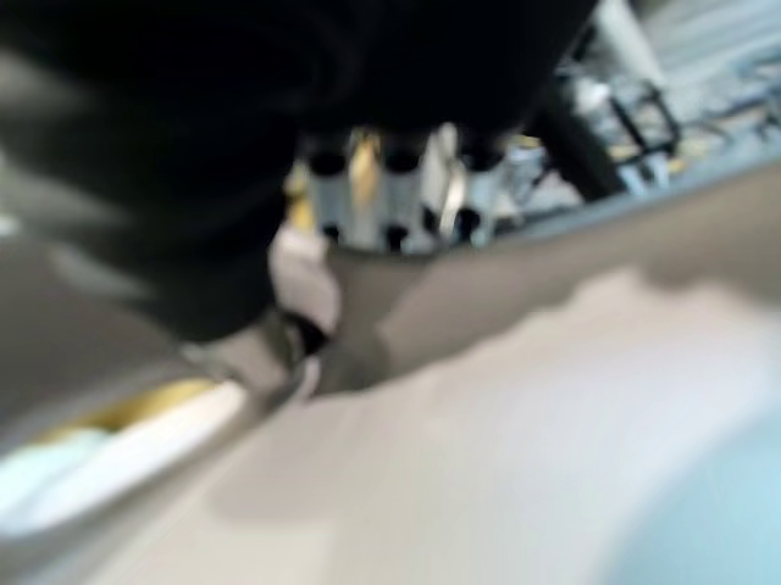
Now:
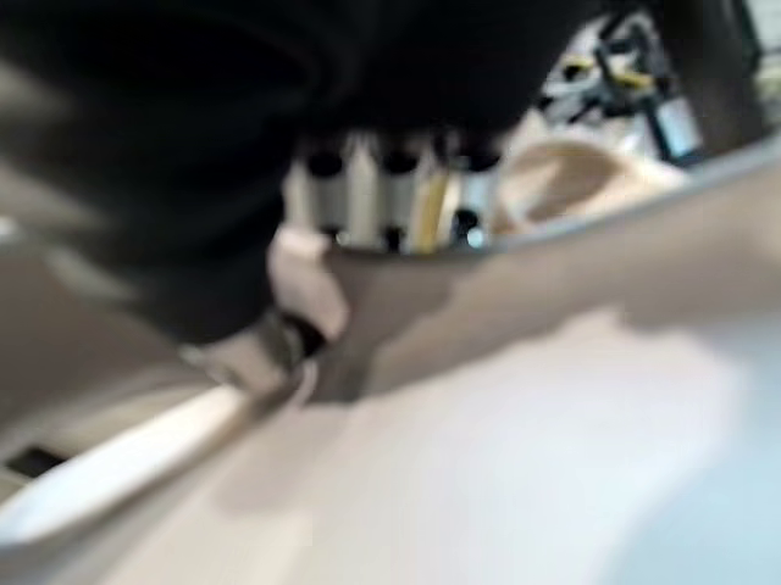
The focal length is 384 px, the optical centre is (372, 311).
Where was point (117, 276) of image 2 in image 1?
on the gripper
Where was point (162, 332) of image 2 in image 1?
on the gripper
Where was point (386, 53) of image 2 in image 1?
on the gripper
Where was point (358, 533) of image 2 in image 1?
out of view
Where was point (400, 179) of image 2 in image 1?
on the gripper
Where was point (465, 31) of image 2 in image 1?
on the gripper
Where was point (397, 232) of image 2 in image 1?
on the gripper
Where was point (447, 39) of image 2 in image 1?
on the gripper
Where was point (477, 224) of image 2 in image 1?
on the gripper
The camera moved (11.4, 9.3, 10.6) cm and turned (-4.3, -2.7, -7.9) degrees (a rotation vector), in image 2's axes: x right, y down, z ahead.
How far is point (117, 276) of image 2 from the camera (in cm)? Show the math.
Match in image 1: it moves with the camera, so can't triangulate
Depth ~ 6.8 cm
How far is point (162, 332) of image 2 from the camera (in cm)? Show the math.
Match in image 1: it moves with the camera, so can't triangulate
Depth ~ 8.4 cm
